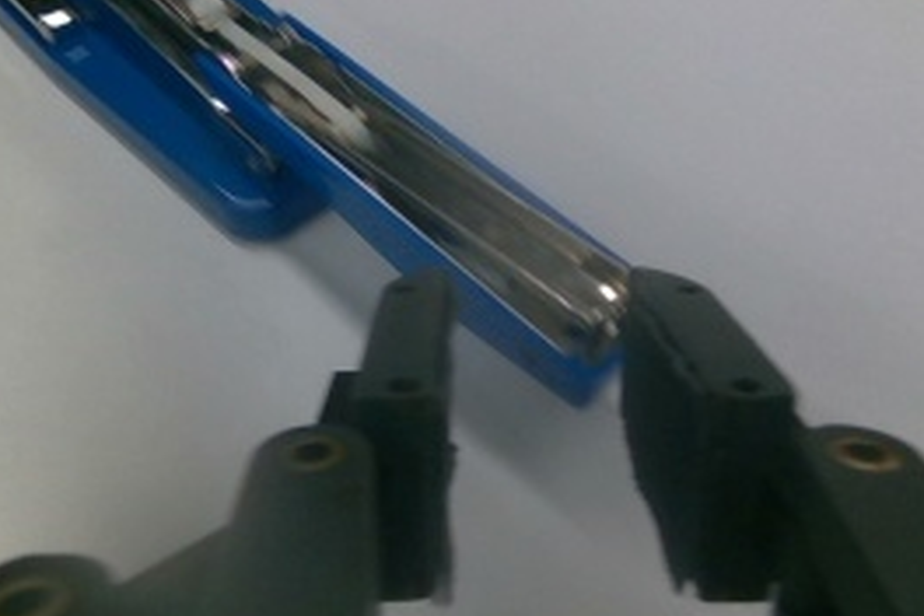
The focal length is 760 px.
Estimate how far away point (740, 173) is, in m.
0.201
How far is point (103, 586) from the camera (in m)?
0.061
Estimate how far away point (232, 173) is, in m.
0.174
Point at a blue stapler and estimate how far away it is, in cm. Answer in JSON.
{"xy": [267, 127], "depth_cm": 16.0}
